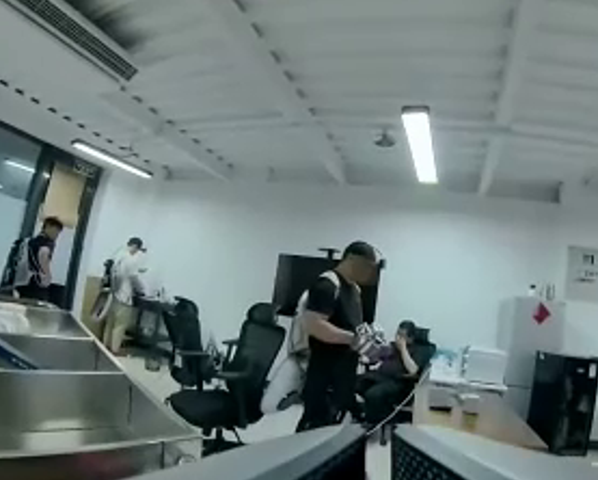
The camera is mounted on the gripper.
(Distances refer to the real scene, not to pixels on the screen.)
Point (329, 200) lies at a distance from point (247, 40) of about 218.5 centimetres.
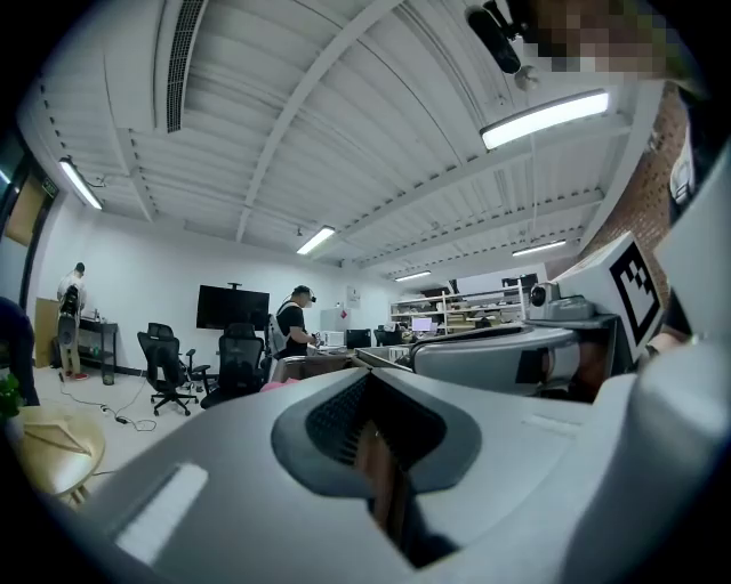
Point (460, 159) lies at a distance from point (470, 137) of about 32.9 centimetres.
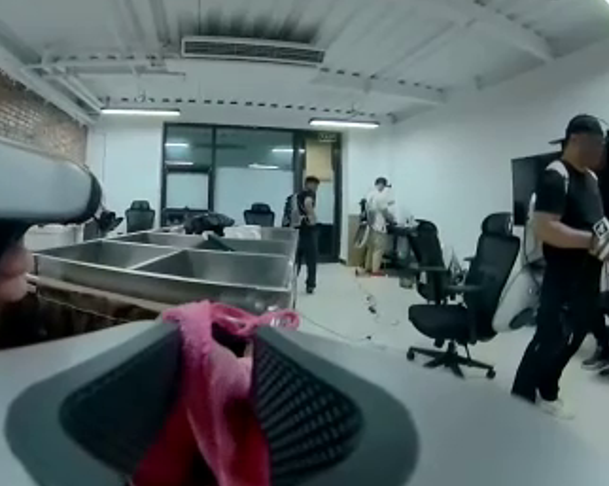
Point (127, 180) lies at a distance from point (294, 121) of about 333.2 centimetres.
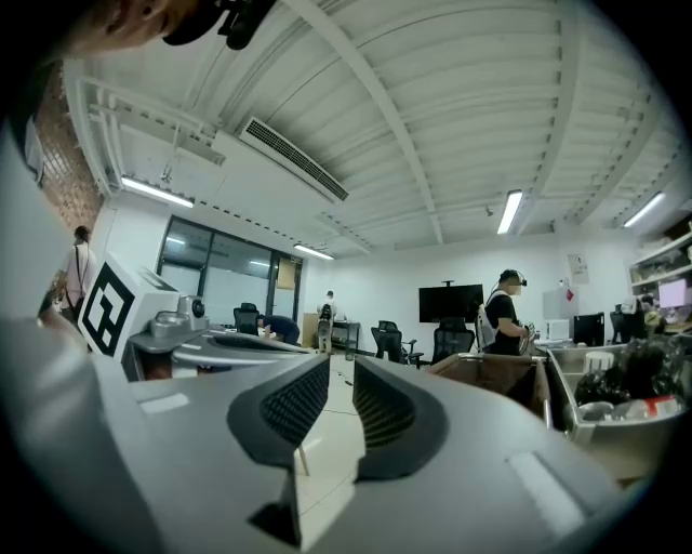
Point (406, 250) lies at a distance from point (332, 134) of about 308.2 centimetres.
